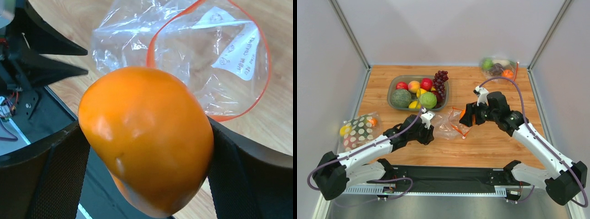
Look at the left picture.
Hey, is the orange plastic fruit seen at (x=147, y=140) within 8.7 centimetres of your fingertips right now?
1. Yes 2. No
1

